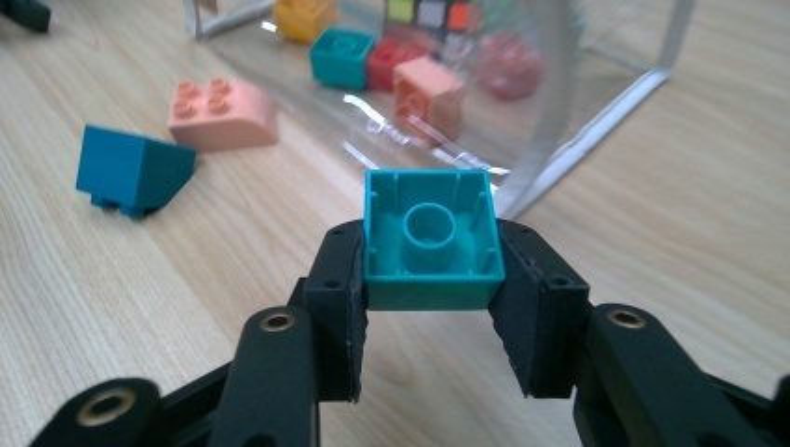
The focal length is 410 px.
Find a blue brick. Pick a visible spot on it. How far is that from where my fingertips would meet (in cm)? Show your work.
Where the fingertips would meet: at (426, 254), depth ~ 11.2 cm
Blue brick: at (341, 49), depth ~ 22.7 cm
Forward = object depth - fingertip depth = 22.7 - 11.2 = 11.5 cm
Right of the fingertips ~ -3.8 cm
Down from the fingertips ~ -10.7 cm
Straight-line distance = sqrt(forward**2 + right**2 + down**2) = sqrt(11.5**2 + (-3.8)**2 + (-10.7)**2) = 16.2 cm
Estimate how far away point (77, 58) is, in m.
0.259
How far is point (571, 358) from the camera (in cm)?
7.4
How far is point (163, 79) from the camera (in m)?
0.246
